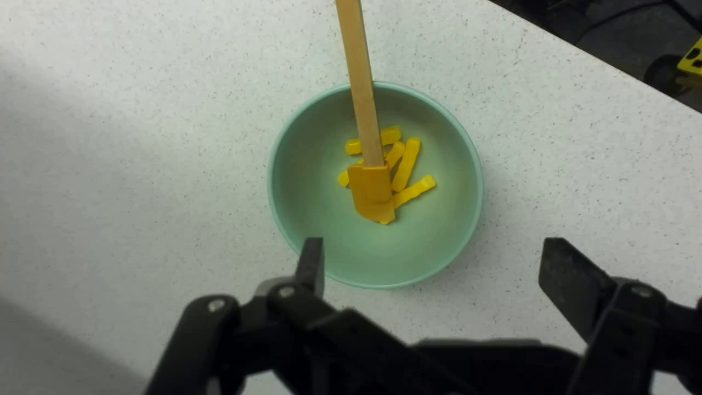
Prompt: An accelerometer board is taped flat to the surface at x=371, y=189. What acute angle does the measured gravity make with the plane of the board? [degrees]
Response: 62

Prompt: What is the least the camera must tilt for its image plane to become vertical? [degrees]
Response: 69

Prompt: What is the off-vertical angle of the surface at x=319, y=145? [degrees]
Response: 32

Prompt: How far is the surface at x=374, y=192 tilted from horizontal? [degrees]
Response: 28

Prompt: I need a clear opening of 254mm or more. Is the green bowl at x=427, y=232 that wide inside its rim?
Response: No.

